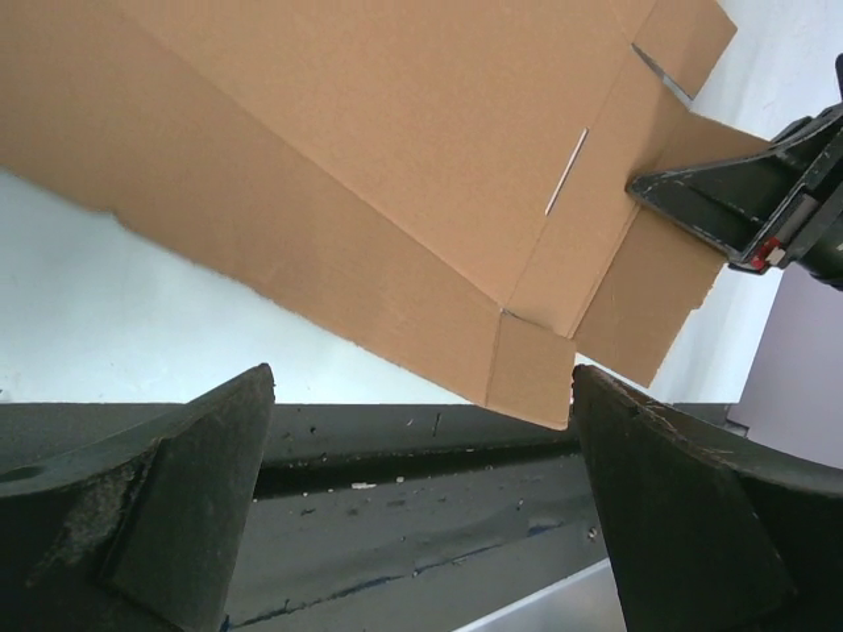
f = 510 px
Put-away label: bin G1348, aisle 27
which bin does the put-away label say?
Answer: Bin G1348
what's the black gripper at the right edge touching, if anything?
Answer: It's touching a flap of the brown cardboard.
Would the cardboard @ <397, 146> remain out ahead of the end effector after it moves 0.14 metres forward?
Answer: no
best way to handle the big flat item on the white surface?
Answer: Fold gently along the creases
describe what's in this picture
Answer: A creased sheet of brown cardboard with flaps lies on a white surface, with a black gripper at its right end and two dark gripper fingers in the foreground.
